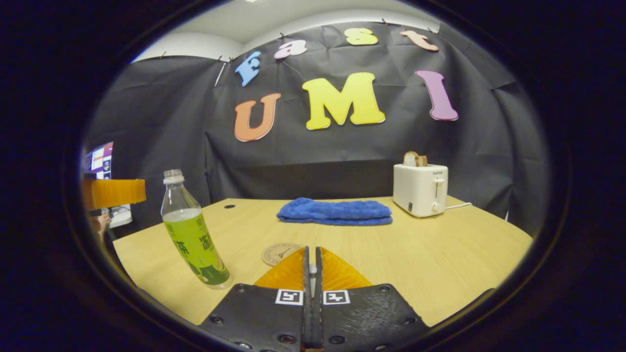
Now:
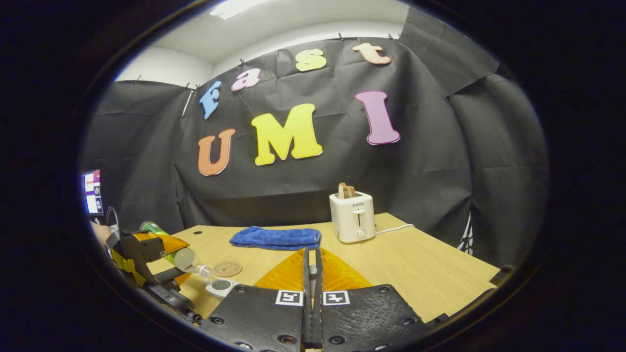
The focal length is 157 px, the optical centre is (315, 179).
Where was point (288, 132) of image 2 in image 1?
[346, 97]
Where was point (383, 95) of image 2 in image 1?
[440, 76]
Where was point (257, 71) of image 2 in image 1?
[302, 42]
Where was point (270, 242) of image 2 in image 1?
[334, 215]
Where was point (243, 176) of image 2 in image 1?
[291, 141]
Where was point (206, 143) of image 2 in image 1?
[244, 109]
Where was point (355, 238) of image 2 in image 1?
[430, 211]
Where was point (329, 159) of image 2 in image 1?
[392, 128]
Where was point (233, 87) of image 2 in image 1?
[275, 55]
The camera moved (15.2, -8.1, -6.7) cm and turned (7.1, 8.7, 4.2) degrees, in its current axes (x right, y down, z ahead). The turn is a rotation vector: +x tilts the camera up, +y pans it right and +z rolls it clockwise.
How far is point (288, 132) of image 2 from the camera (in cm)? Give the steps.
Same point in image 1: (346, 97)
Lens distortion: too large to triangulate
Depth by eye ≈ 75.0 cm
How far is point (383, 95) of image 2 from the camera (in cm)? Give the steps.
Same point in image 1: (440, 76)
Lens distortion: too large to triangulate
Depth by eye ≈ 60.7 cm
